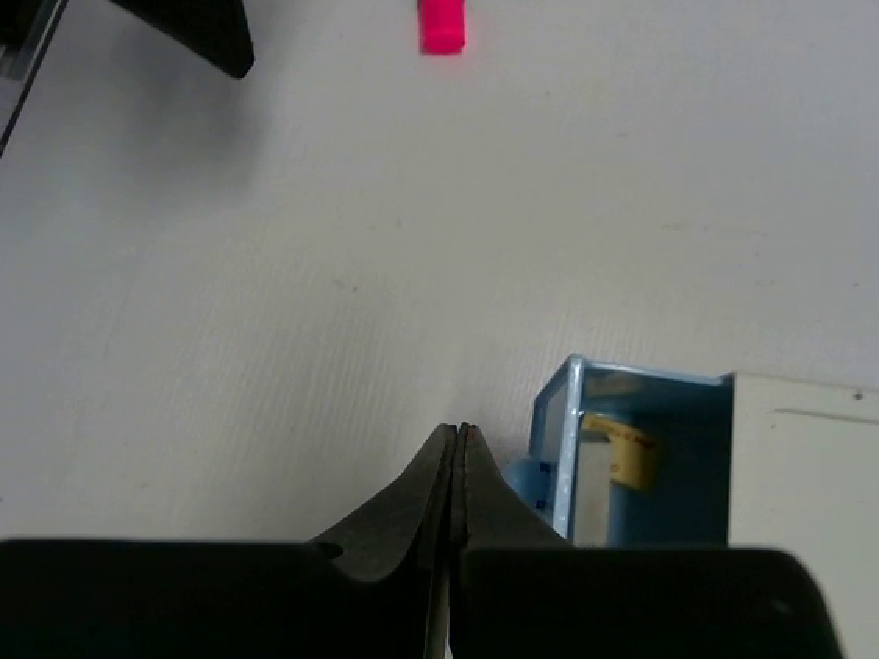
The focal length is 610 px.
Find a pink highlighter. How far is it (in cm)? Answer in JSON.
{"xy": [450, 36], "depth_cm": 36.1}
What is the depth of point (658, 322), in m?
0.347
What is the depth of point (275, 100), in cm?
36.1
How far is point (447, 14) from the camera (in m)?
0.362
